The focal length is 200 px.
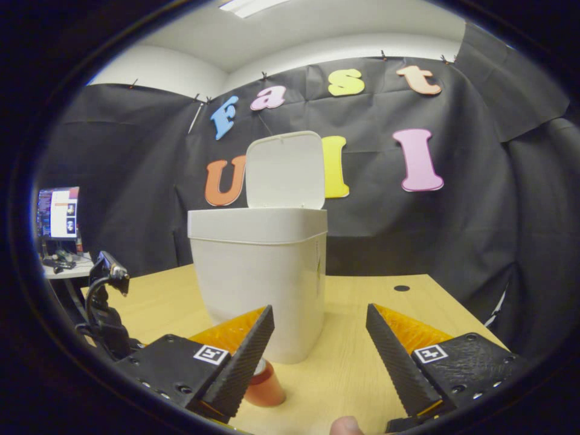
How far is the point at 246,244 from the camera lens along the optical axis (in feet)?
0.740

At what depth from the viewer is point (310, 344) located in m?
0.276

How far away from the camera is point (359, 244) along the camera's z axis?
68.8 centimetres

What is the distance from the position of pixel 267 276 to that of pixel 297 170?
26.6 centimetres

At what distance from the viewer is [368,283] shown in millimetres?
607

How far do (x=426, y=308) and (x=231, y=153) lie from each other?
1.146 metres

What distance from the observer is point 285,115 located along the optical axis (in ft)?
2.843

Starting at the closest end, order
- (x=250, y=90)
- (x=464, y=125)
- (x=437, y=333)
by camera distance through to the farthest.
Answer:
(x=437, y=333)
(x=464, y=125)
(x=250, y=90)

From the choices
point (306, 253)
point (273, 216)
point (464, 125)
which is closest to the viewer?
point (273, 216)

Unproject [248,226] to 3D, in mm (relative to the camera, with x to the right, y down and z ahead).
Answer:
(-49, 11, 221)

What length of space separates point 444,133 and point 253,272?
2.784ft

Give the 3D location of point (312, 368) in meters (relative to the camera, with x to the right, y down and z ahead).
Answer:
(0.023, 0.286, 0.226)

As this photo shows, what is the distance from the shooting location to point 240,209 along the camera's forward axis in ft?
0.730

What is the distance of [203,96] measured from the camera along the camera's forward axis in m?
1.218

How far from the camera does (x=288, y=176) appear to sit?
1.360ft

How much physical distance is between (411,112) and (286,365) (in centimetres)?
102.8

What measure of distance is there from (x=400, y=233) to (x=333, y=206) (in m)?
0.287

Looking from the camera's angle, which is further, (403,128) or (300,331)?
(403,128)

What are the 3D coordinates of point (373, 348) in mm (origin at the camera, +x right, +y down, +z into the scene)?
(143, 279, 253)

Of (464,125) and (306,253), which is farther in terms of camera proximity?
(464,125)

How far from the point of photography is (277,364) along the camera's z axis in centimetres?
24.2

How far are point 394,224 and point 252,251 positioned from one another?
59.2cm

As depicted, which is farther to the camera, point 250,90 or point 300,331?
point 250,90
